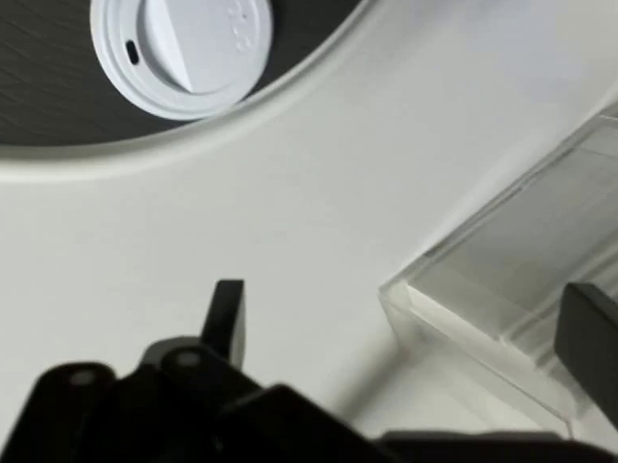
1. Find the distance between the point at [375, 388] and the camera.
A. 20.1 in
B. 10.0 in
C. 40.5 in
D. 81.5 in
A
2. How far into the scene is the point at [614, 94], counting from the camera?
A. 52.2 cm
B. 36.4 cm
A
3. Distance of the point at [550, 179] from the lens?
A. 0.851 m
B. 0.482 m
B
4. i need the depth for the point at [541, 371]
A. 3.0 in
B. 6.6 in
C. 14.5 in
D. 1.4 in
C
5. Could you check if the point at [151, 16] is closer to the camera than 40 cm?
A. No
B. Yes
B
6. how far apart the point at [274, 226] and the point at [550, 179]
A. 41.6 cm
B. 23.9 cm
B
